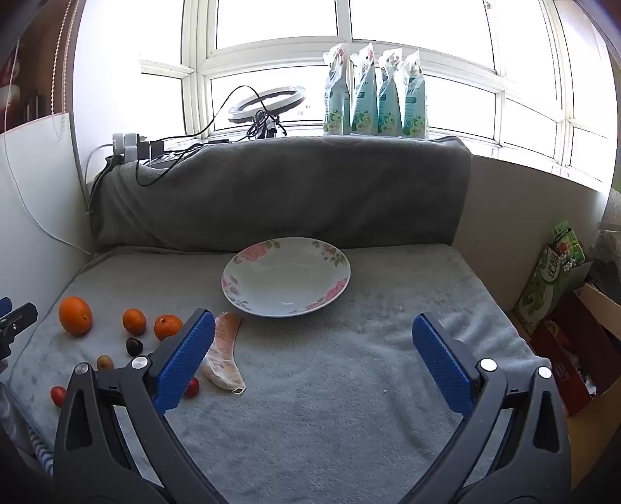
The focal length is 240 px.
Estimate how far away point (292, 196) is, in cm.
37.8
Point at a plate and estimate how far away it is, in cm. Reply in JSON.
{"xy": [281, 277], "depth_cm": 35.1}
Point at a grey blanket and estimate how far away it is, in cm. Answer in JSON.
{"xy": [346, 191], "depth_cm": 37.3}
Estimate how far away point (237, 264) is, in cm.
34.9
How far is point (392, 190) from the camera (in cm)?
36.7
